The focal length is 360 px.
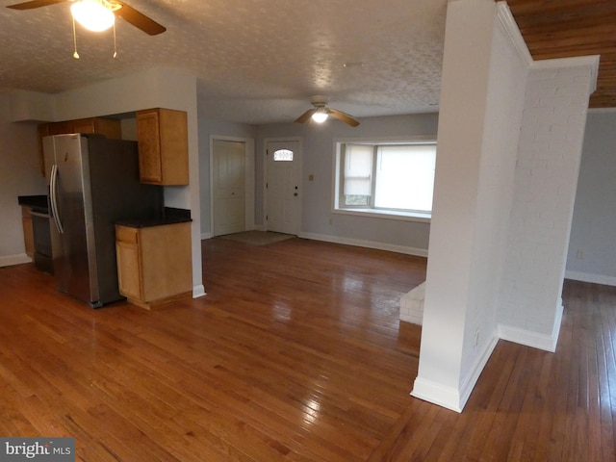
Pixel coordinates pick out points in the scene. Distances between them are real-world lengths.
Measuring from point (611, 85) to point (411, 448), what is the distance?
12.5 ft

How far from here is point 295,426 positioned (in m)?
2.04

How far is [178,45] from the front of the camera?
2844 millimetres

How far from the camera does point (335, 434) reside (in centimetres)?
199

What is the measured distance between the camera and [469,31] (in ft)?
6.42

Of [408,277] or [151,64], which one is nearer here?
[151,64]

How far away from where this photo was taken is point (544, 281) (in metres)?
3.02

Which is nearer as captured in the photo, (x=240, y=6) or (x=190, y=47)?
(x=240, y=6)

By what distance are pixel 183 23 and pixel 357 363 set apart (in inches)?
107

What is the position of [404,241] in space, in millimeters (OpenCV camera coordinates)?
(1712, 179, 6383)

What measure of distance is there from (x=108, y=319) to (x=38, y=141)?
347 cm

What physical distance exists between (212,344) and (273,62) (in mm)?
2503

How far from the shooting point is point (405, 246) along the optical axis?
637 centimetres

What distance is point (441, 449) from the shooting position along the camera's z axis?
190 cm

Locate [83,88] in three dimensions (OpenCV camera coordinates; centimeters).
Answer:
(-276, -175, 442)

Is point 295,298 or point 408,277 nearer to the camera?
point 295,298

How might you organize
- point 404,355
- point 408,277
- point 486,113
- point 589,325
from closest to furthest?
point 486,113 < point 404,355 < point 589,325 < point 408,277

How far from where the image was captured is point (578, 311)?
153 inches

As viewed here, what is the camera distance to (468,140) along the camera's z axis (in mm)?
2021

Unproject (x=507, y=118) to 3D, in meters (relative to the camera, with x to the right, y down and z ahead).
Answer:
(1.39, -0.78, 2.51)

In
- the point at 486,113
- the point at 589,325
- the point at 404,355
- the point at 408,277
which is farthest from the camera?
the point at 408,277

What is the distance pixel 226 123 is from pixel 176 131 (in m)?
3.81

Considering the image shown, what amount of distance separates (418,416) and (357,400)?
0.37 meters
